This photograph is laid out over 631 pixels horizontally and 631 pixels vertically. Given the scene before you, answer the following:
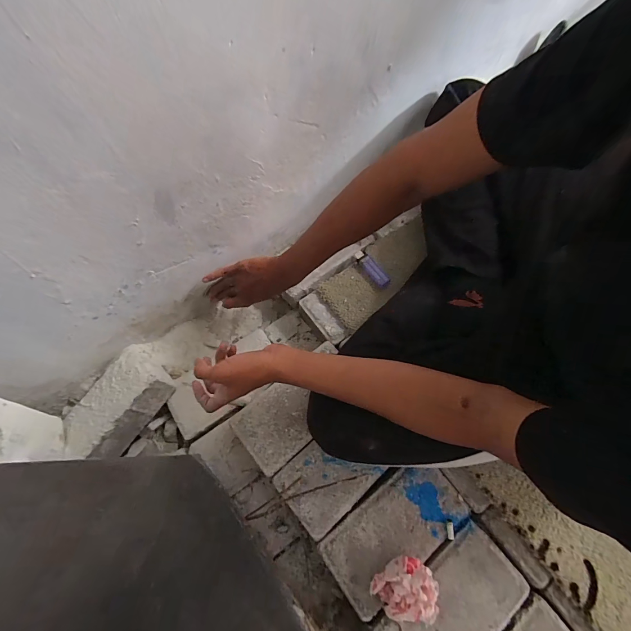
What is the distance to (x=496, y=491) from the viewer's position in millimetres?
473

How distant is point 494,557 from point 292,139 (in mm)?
647

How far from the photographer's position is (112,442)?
0.521m

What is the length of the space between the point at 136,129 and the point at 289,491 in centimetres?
48.3

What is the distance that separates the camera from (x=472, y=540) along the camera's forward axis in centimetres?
45.5

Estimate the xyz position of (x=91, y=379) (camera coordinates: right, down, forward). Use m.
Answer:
(-0.404, 0.116, 0.586)

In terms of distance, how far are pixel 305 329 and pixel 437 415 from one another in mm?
311

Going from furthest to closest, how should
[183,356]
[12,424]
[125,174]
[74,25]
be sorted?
[183,356] > [12,424] > [125,174] > [74,25]

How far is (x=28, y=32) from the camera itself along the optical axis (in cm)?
23.9

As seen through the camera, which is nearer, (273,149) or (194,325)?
(273,149)

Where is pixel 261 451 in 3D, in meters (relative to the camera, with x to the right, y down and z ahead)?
(-0.080, 0.202, 0.483)

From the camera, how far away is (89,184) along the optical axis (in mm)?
341

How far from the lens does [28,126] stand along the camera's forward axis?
0.279 m

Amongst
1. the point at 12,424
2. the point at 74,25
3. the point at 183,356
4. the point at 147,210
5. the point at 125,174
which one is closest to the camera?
the point at 74,25

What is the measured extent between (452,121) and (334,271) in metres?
0.319

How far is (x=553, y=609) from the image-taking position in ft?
1.419

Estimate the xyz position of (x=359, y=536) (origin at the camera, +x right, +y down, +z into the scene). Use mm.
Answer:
(60, 306, 449)

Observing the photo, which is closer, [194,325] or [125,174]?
[125,174]

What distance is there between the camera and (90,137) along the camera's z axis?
31.2 centimetres

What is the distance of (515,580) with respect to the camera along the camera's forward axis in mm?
439

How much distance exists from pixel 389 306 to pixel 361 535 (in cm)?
32.9

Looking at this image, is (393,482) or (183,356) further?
(183,356)

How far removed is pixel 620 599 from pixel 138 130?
0.814 metres
